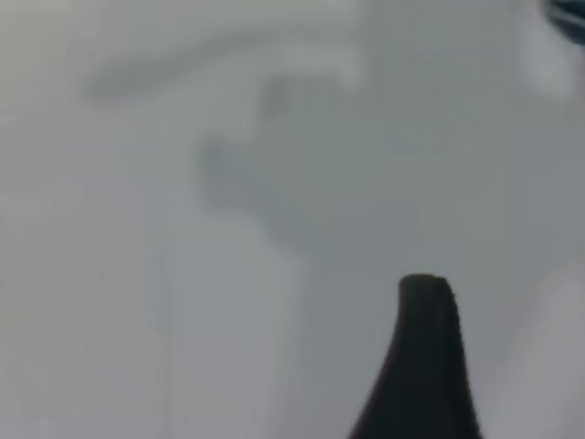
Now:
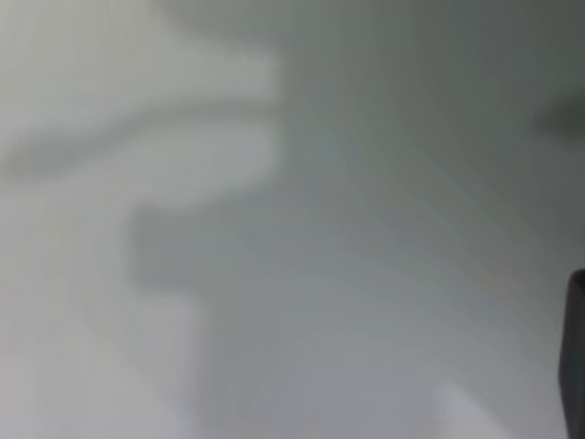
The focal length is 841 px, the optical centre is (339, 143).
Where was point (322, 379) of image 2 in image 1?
[525, 188]
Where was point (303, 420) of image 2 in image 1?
[498, 222]
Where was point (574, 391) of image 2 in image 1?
on the gripper
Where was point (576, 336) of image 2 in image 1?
on the gripper
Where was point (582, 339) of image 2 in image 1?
on the gripper
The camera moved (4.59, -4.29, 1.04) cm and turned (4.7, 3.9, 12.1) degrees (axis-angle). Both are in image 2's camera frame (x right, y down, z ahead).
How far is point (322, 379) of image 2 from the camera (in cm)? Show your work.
In image 1: (525, 188)
Lens distortion: small
Corrected for the turn = (525, 188) rotated by (-4.7, -3.9, -12.1) degrees = (480, 222)
Shift in x = 480 - 322 = 158 px
Pixels from centre = 480 - 339 = 141 px
Depth = (focal length * move right - pixels from centre * move ahead) / shift = (841 * 4.59 - 141 * 1.04) / 158 = (3860.19 - 146.64) / 158 = 3713.55 / 158 = 23.5 cm
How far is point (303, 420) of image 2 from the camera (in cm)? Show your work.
In image 1: (498, 222)
Lens distortion: small
Corrected for the turn = (498, 222) rotated by (-4.7, -3.9, -12.1) degrees = (461, 261)
Shift in y = 261 - 420 = -159 px
Pixels from centre = 261 - 143 = 118 px
Depth = (focal length * move down - pixels from centre * move ahead) / shift = (841 * (-4.29) - 118 * 1.04) / (-159) = (-3607.89 - 122.72) / (-159) = -3730.61 / (-159) = 23.5 cm
